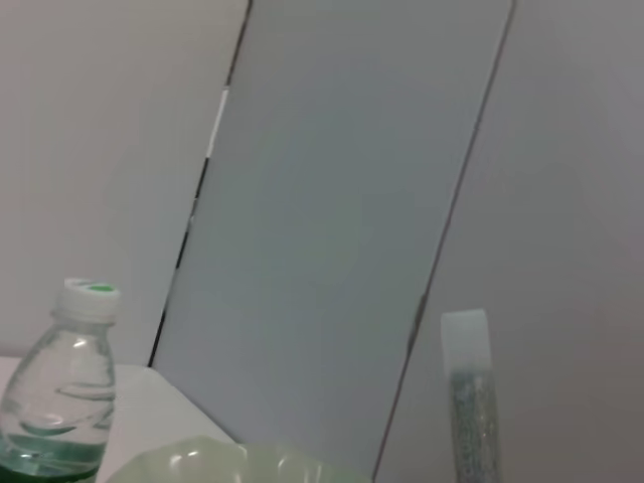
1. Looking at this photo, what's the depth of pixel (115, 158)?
28.7 inches
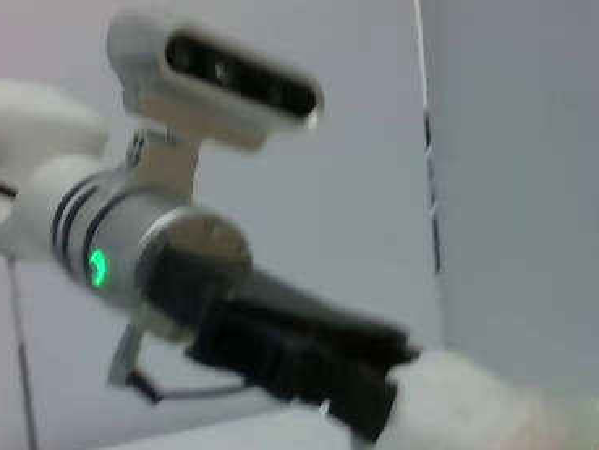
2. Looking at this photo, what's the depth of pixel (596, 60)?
29.6 inches
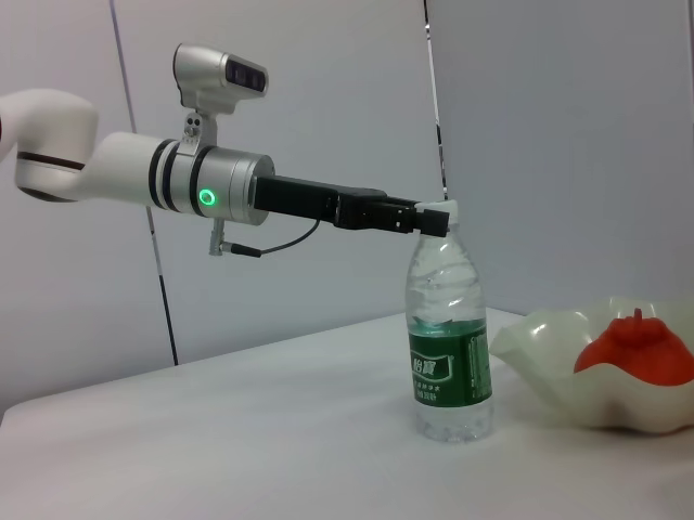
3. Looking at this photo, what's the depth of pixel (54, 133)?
20.0 inches
